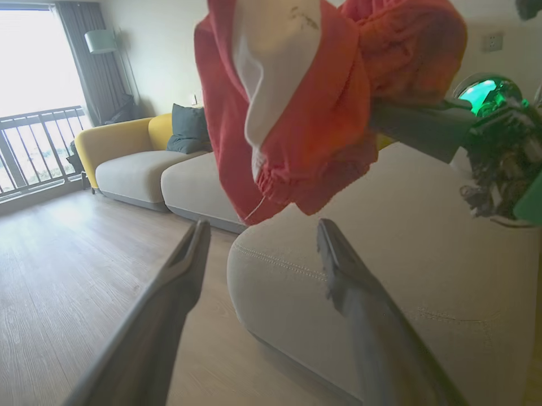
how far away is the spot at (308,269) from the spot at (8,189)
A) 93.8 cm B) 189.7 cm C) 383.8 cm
C
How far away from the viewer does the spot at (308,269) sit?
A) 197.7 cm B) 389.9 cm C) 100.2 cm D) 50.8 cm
D
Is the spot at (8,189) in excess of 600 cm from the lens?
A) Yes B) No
B
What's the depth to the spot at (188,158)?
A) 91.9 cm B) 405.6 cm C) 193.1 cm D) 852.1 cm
C
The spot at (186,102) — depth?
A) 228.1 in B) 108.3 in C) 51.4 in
B
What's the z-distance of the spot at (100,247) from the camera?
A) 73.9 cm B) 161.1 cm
B
